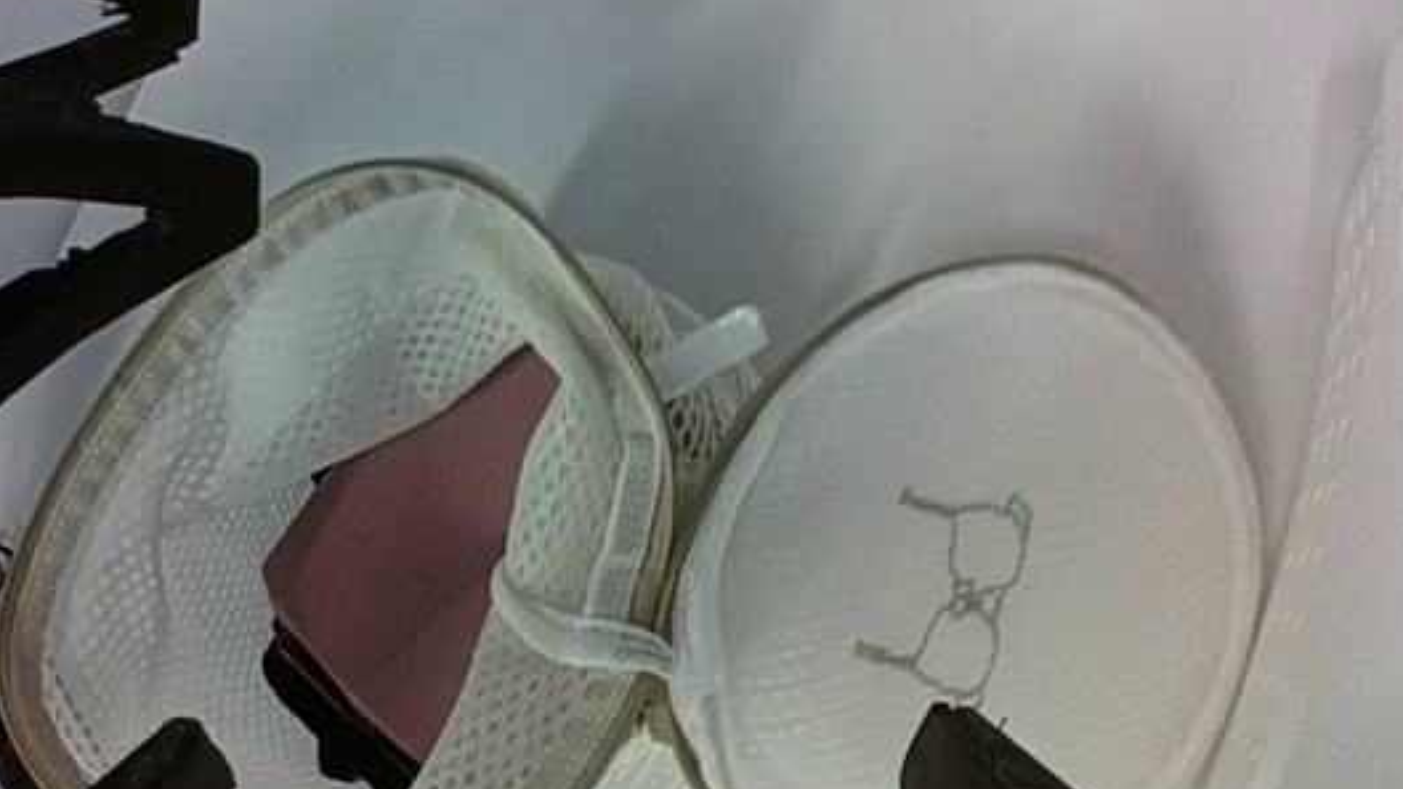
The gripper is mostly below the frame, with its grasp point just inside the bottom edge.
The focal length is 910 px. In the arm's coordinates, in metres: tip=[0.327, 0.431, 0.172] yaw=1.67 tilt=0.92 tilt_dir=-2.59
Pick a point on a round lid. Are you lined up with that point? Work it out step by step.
Round lid: at (987, 506)
Where the gripper would land, going straight down: (825, 691)
Error right in the picture ~ 0.036 m
Error up in the picture ~ 0.041 m
Picture right, in the arm's axes = (cos(yaw), sin(yaw)) = (cos(1.67), sin(1.67)) = (-0.099, 0.995)
Picture up, in the arm's axes = (-sin(yaw), cos(yaw)) = (-0.995, -0.099)
Move = error right * picture right + error up * picture up = 0.036 * (-0.099, 0.995) + 0.041 * (-0.995, -0.099) = (-0.044, 0.032) m
Target = tip + move = (0.327, 0.431) + (-0.044, 0.032) = (0.283, 0.463) m
Distance to move = sqrt((-0.044)**2 + 0.032**2) = 0.054 m
Lined up (within 0.02 m)? 0.054 >= 0.02, so no
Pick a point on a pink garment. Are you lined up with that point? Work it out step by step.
Pink garment: at (378, 577)
Where the gripper would land, going straight down: (825, 691)
Error right in the picture ~ -0.117 m
Error up in the picture ~ 0.031 m
Picture right, in the arm's axes = (cos(yaw), sin(yaw)) = (cos(1.67), sin(1.67)) = (-0.099, 0.995)
Picture up, in the arm's axes = (-sin(yaw), cos(yaw)) = (-0.995, -0.099)
Move = error right * picture right + error up * picture up = -0.117 * (-0.099, 0.995) + 0.031 * (-0.995, -0.099) = (-0.019, -0.119) m
Target = tip + move = (0.327, 0.431) + (-0.019, -0.119) = (0.308, 0.312) m
Distance to move = sqrt((-0.019)**2 + (-0.119)**2) = 0.121 m
Lined up (within 0.02 m)? 0.121 >= 0.02, so no
